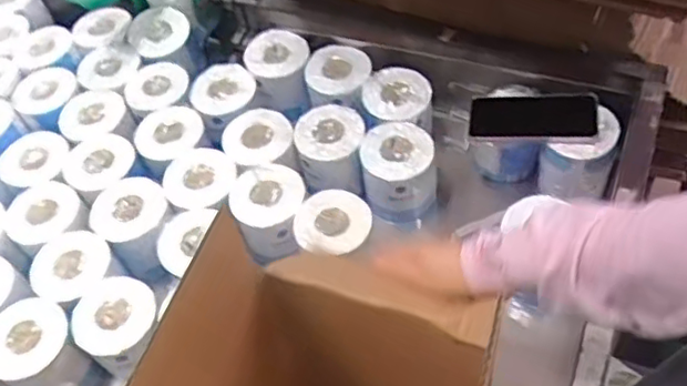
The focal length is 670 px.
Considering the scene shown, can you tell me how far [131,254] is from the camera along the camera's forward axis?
2.866 feet

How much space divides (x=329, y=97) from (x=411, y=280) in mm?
487

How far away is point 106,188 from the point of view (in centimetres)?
92.6

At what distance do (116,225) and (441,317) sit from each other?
0.53 m

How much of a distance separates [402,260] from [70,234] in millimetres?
500

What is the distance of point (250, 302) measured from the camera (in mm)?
544

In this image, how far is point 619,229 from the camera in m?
0.47

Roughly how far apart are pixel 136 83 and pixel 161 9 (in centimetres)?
16.6

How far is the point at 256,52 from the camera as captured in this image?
40.56 inches

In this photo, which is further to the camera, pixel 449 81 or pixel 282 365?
pixel 449 81

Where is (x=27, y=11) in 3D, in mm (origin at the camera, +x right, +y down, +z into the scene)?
(-551, -316, 1169)

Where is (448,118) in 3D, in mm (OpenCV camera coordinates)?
(173, -124, 1100)

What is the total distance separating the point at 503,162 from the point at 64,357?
2.137ft

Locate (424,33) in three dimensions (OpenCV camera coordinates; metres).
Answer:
(0.121, -0.236, 0.987)

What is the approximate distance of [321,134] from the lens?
947 millimetres

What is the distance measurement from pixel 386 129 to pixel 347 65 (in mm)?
140

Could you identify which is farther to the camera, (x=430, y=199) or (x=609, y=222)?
(x=430, y=199)

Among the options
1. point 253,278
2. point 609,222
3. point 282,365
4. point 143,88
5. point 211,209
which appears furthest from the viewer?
point 143,88

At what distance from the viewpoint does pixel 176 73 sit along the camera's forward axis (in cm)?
104.1

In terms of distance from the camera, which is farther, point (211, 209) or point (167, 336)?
point (211, 209)

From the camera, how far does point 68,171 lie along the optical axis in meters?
0.94

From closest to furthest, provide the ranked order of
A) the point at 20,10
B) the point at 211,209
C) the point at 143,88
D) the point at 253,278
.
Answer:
the point at 253,278 → the point at 211,209 → the point at 143,88 → the point at 20,10

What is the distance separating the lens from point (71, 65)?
108.3cm
